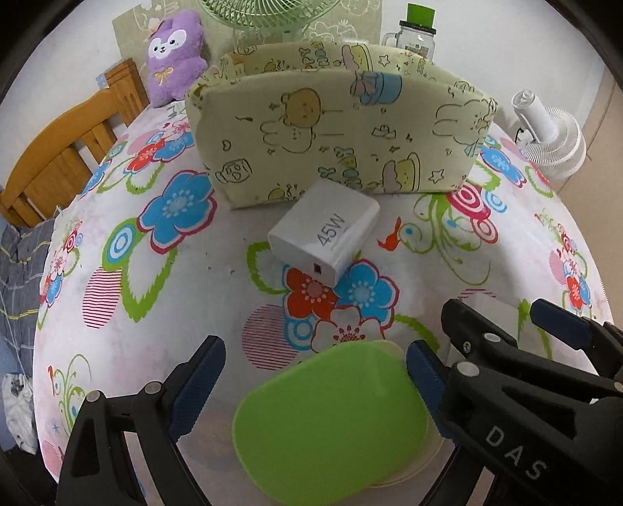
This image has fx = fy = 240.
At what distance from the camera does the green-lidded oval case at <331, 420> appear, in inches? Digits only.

3.6

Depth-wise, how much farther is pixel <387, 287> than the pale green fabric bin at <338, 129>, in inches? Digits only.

1.0

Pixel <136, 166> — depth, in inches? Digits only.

8.6

